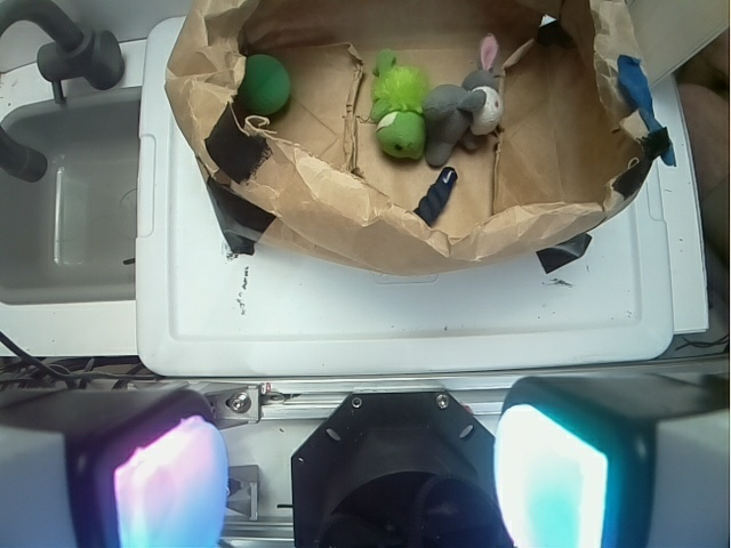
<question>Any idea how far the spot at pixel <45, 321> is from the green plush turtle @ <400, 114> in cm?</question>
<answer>Estimated: 32.4 centimeters.</answer>
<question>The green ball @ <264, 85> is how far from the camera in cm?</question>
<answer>It's 25.9 centimeters away.</answer>
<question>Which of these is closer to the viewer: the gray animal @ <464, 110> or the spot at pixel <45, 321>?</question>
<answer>The gray animal @ <464, 110>, I think.</answer>
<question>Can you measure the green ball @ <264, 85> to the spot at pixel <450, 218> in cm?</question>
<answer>Around 16.3 centimeters, point to point.</answer>
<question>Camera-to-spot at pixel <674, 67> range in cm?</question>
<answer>Its depth is about 25.5 centimeters.</answer>
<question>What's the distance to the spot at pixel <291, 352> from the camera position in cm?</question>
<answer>Close to 28.0 centimeters.</answer>
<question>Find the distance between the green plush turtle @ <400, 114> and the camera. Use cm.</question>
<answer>Close to 24.9 centimeters.</answer>
